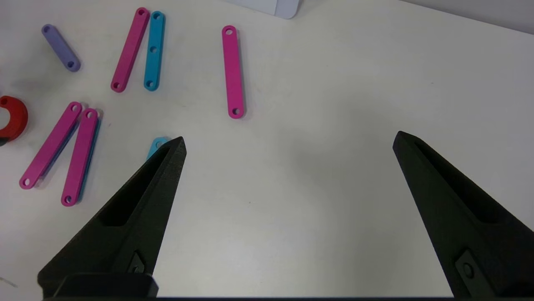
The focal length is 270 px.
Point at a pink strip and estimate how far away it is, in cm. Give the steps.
Position in the image: (58, 136)
Edge pixels: (24, 189), (79, 103)
Apparent size = √((79 − 24)² + (189 − 103)²) = 102 px
Physical size ≈ 12.9 cm
Distance from the camera = focal length × physical size ÷ apparent size = 270 × 12.9 ÷ 102 = 34.1 cm
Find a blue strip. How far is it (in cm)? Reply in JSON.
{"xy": [152, 68], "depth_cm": 36.9}
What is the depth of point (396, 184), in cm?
32.7
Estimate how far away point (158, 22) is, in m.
0.380
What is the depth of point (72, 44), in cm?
39.5
